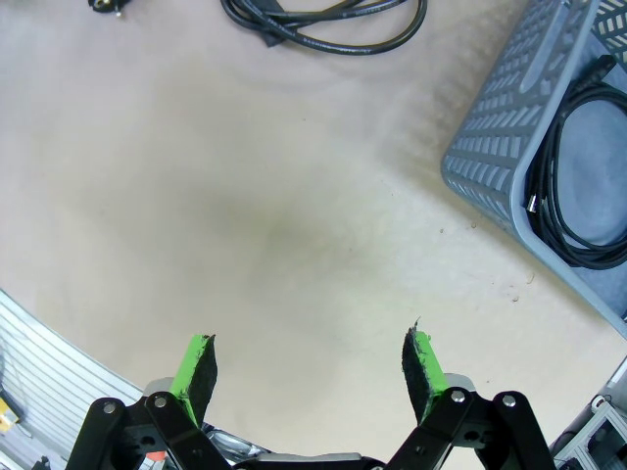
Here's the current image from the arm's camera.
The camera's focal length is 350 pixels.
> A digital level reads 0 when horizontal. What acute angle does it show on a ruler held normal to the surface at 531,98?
7 degrees
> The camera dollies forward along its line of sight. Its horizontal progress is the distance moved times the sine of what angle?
15 degrees
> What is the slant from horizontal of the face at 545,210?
12 degrees
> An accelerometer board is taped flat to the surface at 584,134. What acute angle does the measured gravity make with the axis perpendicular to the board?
0 degrees
